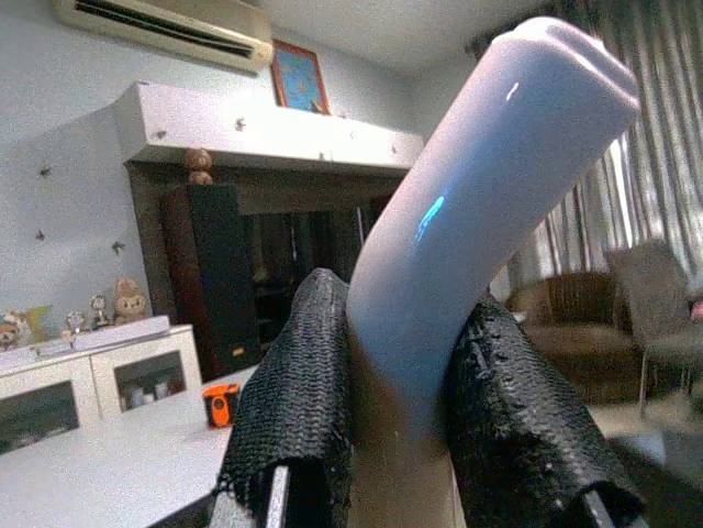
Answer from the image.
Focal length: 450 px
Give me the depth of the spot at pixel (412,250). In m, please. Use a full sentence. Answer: From the lens, the spot at pixel (412,250) is about 0.070 m away.
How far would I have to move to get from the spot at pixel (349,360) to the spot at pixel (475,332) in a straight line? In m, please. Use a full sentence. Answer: The distance of the spot at pixel (349,360) from the spot at pixel (475,332) is about 0.021 m.
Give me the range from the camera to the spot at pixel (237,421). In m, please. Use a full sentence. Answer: Seen from the camera, the spot at pixel (237,421) lies at a depth of 0.061 m.
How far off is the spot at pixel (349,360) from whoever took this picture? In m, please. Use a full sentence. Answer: The distance between the lens and the spot at pixel (349,360) is 0.074 m.
